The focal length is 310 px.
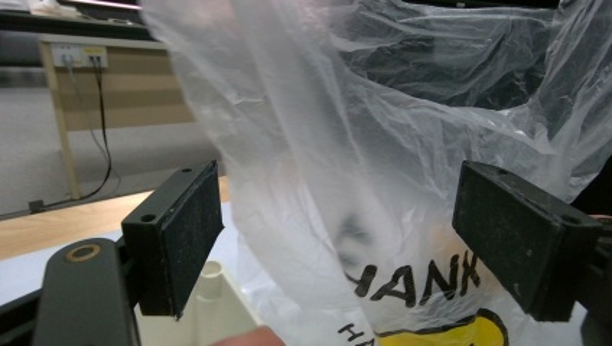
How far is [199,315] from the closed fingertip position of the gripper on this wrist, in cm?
20.1

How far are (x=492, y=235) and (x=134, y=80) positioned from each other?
153.7 cm

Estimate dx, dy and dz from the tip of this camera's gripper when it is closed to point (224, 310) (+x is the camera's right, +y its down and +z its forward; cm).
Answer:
(-7.1, 10.2, 12.4)

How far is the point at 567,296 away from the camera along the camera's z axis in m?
0.071

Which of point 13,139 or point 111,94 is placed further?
point 13,139

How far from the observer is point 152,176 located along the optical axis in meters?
1.642

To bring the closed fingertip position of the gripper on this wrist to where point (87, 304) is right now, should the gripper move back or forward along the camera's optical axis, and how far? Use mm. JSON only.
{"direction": "back", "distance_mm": 61}

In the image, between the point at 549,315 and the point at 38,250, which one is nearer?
the point at 549,315

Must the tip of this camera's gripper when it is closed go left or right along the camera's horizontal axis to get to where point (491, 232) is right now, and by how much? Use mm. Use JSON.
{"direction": "right", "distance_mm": 43}

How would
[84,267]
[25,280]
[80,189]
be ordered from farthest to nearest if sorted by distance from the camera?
1. [80,189]
2. [25,280]
3. [84,267]

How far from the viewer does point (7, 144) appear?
1.714 meters

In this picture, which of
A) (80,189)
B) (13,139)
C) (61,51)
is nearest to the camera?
(61,51)

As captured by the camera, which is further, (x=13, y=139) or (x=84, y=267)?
(x=13, y=139)

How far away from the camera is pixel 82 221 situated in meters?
0.396

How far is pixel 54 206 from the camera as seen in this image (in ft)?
4.462

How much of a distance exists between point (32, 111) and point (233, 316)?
8.705 ft

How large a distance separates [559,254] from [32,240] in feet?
1.554

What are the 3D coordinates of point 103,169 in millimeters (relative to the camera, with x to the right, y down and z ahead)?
(-1019, -19, 1562)

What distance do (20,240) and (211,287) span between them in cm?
27.9

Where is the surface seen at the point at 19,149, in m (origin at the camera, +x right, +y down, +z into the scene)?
(-1.571, -0.132, 1.704)

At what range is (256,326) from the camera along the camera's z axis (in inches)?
8.12

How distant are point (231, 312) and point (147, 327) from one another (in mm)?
63

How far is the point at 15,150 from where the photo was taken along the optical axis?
1.680m

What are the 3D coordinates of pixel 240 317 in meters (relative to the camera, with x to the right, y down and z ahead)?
(-0.046, 0.102, 0.220)

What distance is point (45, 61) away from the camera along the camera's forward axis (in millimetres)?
1135

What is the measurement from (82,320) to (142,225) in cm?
2.3

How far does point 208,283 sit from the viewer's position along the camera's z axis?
237 millimetres
